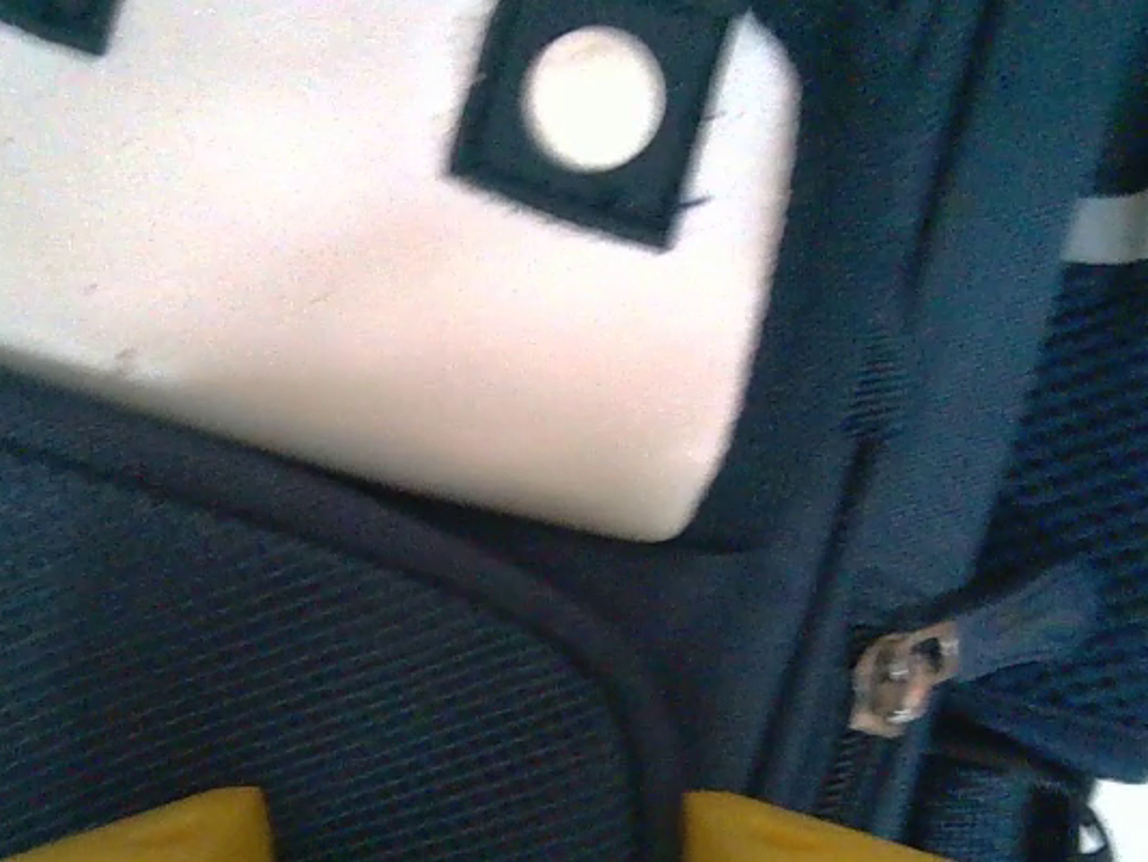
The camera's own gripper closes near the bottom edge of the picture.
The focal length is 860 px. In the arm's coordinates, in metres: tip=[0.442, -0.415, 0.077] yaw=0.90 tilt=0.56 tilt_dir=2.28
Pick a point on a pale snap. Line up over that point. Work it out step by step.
Pale snap: pixel (593, 98)
Spot straight below the gripper: (467, 832)
Offset right in the image ≈ 0.013 m
Offset up in the image ≈ 0.080 m
Image right, in the arm's axes = (cos(yaw), sin(yaw)) = (cos(0.90), sin(0.90)) = (0.622, 0.783)
Image up, in the arm's axes = (-sin(yaw), cos(yaw)) = (-0.783, 0.622)
Move = offset right × image right + offset up × image up = 0.013 × (0.622, 0.783) + 0.080 × (-0.783, 0.622) = (-0.055, 0.060) m
New position = tip + move = (0.442, -0.415) + (-0.055, 0.060) = (0.387, -0.355) m
Distance to move = √((-0.055)² + 0.060²) = 0.081 m
Lined up before the move (within 0.02 m)? 0.081 ≥ 0.02, so no
